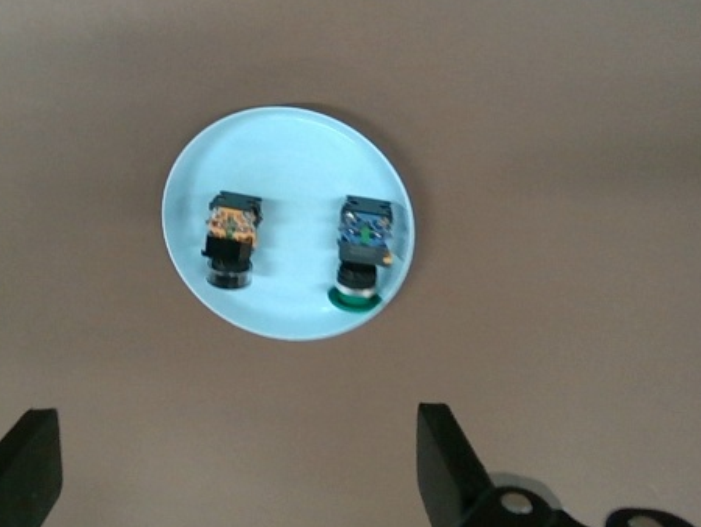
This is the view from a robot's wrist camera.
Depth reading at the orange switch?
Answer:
Roughly 17.1 inches.
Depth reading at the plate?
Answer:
Roughly 16.9 inches.
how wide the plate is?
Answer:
Approximately 7.2 inches.
